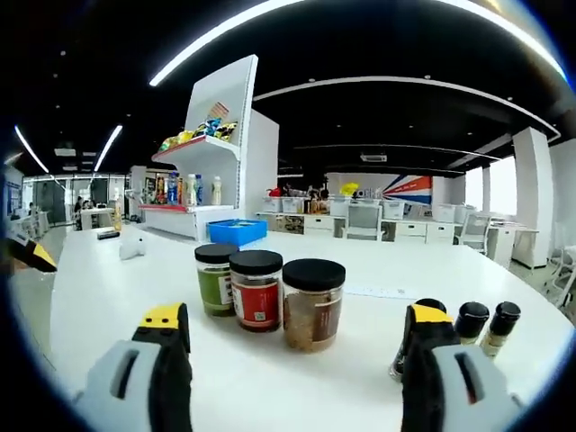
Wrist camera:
> Range to the spot at 263,251? (in mm) A rough figure will do. Reply in plain English.
Close to 314 mm.
> Could you figure out which of the spot at 396,231 and the spot at 183,192 is farther away? Reply in plain English.
the spot at 396,231
> Which is the far one, the spot at 270,94 or the spot at 233,261? Reply in plain English.
Farther: the spot at 270,94
> How far into the scene is the spot at 432,141, counting from the camera? (in mm) A rough figure will do. Reply in plain English.
It's 3695 mm away.
> How far is the spot at 432,141 located from the spot at 233,261? (in mm) A rough figure will do. Reply in plain English.
Approximately 5327 mm.
